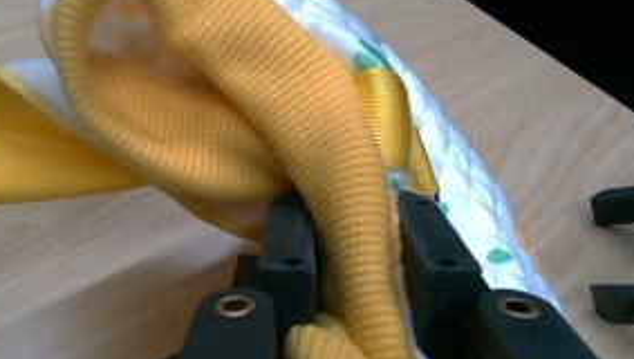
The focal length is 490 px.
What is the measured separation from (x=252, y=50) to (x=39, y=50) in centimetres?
27.4

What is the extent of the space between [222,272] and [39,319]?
80mm

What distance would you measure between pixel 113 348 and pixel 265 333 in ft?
0.52

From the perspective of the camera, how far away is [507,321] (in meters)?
0.07

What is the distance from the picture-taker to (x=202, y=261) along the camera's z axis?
9.03 inches

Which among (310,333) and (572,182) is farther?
(572,182)

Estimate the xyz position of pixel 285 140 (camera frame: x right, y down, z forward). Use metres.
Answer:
(-0.006, -0.007, 0.090)

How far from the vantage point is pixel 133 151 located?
92 mm

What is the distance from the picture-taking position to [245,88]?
8.9cm

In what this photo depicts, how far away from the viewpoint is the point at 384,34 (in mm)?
399

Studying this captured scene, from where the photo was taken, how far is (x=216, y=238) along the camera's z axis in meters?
0.24

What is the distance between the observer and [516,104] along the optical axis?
0.37 m

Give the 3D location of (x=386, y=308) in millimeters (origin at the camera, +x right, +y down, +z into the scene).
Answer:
(12, 22, 81)

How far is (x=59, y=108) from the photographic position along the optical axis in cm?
9.9

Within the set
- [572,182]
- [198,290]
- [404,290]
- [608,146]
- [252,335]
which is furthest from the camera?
[608,146]

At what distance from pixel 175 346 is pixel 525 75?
0.34 metres

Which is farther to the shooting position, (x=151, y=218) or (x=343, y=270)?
(x=151, y=218)

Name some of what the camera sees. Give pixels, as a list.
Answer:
- folded yellow hem (36, 158)
